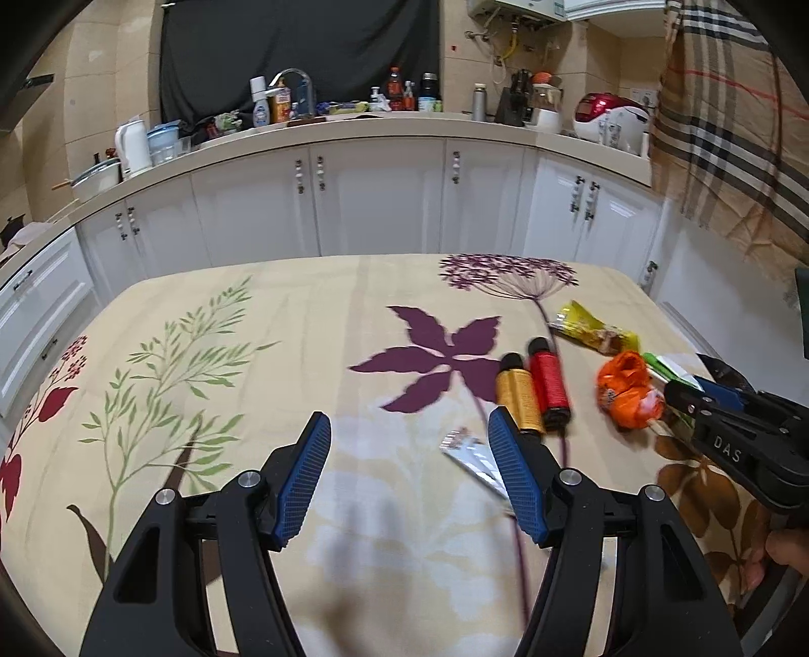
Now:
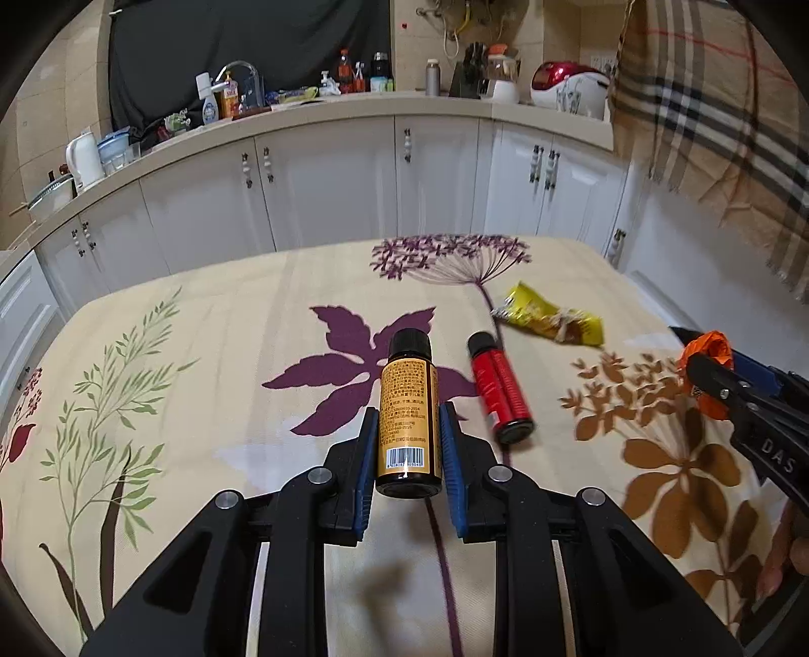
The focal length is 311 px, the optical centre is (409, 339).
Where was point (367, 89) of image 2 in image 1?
[416, 108]
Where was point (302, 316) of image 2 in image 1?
[381, 313]
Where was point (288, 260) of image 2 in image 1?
[361, 263]
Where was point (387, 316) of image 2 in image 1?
[460, 319]
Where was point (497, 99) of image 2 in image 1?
[542, 128]
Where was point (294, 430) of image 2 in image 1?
[384, 407]
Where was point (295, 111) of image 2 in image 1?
[349, 124]
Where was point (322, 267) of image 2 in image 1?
[395, 273]
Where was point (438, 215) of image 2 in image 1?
[480, 236]
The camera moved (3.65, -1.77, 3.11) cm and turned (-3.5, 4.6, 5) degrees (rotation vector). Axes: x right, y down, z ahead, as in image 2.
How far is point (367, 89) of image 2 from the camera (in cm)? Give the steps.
Match in image 1: (416, 108)
Lens distortion: too large to triangulate
Depth ≈ 111.0 cm
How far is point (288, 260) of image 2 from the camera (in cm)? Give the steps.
Match in image 1: (361, 263)
Lens distortion: too large to triangulate
Depth ≈ 29.9 cm
